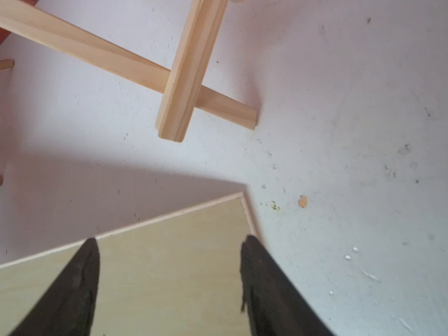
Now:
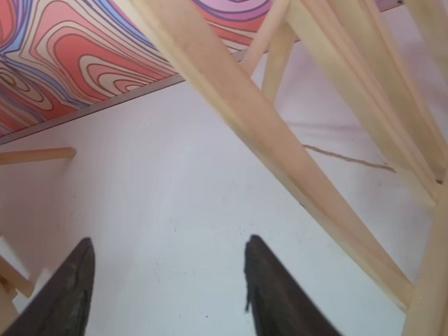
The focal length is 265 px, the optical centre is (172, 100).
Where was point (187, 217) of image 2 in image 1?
[86, 89]
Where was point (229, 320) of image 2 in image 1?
[114, 164]
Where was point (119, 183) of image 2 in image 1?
[43, 77]
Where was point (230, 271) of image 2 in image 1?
[115, 124]
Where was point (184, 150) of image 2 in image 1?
[83, 26]
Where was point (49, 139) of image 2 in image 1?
out of view
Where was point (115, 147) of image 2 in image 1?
[38, 46]
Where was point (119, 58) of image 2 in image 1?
out of view
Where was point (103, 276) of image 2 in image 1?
[39, 157]
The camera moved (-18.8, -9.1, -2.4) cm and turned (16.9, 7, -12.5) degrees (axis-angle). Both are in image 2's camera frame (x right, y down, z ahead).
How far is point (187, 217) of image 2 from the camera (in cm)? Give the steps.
Same point in image 1: (86, 89)
Lens distortion: small, but non-square pixels can throw off triangulation
Estimated depth ≈ 36.6 cm
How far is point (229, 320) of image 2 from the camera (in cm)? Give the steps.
Same point in image 1: (114, 164)
Lens distortion: small, but non-square pixels can throw off triangulation
Estimated depth ≈ 28.9 cm
